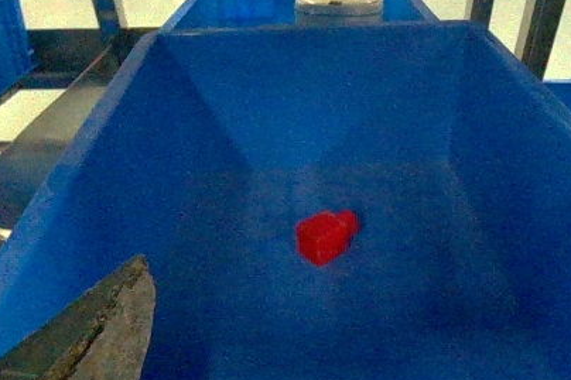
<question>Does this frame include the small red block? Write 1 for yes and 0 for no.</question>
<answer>1</answer>
